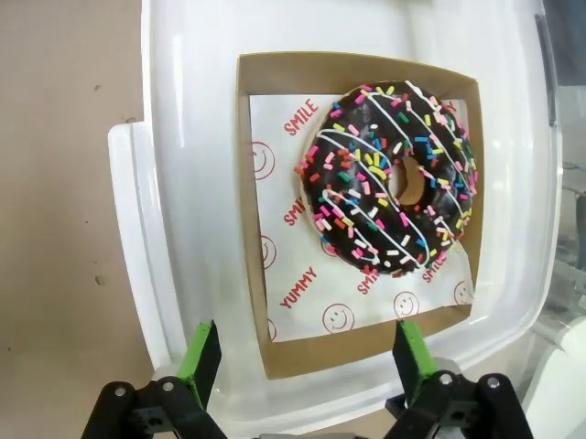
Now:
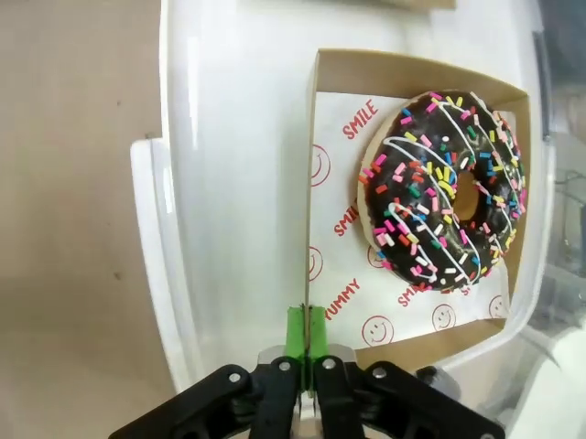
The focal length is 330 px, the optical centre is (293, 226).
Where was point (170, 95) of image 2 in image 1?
[153, 74]
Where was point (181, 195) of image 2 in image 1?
[166, 186]
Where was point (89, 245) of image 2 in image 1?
[66, 247]
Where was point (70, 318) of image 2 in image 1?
[51, 328]
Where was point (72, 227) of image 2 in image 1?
[48, 227]
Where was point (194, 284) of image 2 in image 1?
[183, 288]
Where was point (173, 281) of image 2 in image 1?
[159, 284]
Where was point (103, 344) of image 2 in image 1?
[87, 356]
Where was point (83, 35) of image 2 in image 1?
[61, 17]
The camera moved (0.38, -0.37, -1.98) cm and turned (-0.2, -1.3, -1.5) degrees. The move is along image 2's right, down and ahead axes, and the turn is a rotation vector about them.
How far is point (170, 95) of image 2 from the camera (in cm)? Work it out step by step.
Match in image 1: (153, 74)
Lens distortion: too large to triangulate
Estimated depth: about 14.3 cm
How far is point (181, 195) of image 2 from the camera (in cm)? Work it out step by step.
Match in image 1: (166, 186)
Lens distortion: too large to triangulate
Estimated depth: about 15.9 cm
